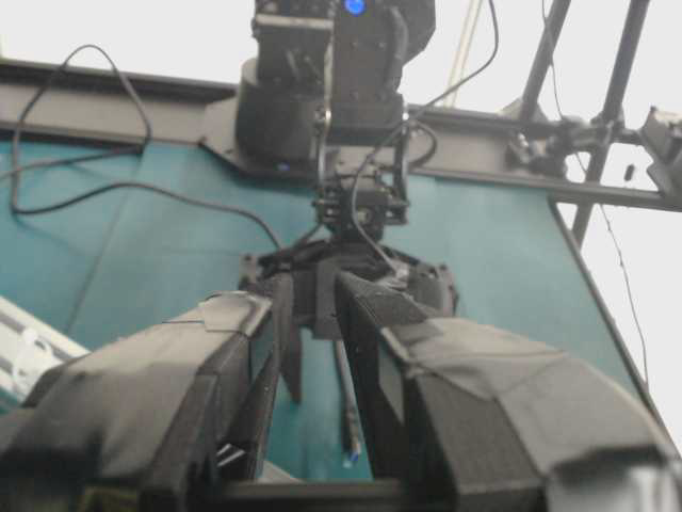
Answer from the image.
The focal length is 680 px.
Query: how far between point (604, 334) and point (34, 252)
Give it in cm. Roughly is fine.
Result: around 52 cm
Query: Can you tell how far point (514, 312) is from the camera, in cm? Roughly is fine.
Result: around 62 cm
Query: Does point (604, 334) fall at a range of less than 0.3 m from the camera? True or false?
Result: false
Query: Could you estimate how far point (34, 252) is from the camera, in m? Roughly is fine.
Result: around 0.60 m
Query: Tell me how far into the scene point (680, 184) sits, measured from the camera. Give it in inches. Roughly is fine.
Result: around 32 in
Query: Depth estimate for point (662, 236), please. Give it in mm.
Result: around 767 mm
